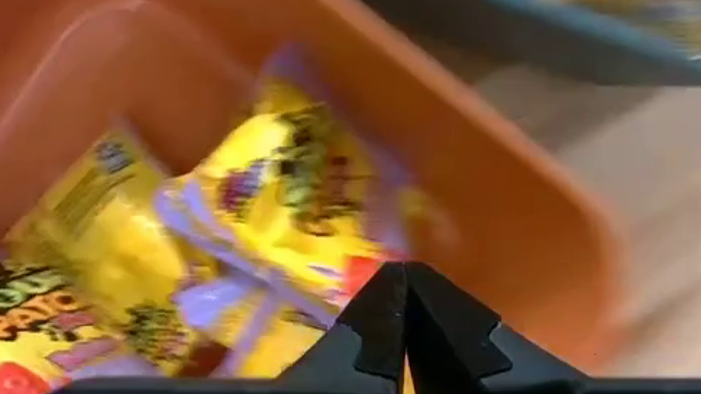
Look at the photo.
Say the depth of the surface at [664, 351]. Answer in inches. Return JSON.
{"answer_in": 9.0}
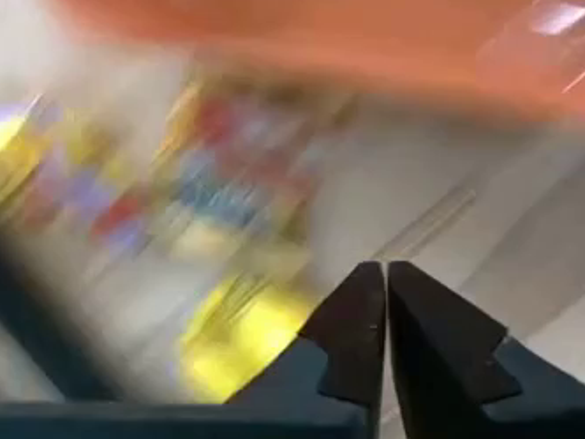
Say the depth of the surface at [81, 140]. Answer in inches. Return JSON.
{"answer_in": 9.7}
